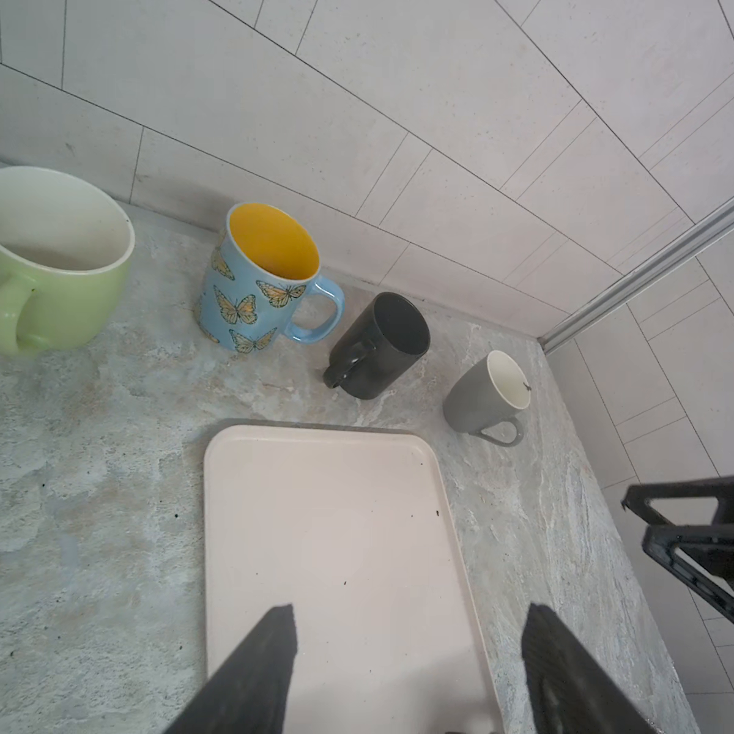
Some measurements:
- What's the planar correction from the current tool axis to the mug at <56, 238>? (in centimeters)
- left 25.7 centimeters, then up 4.7 centimeters
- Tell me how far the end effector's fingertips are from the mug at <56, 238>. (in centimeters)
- around 36.9 centimeters
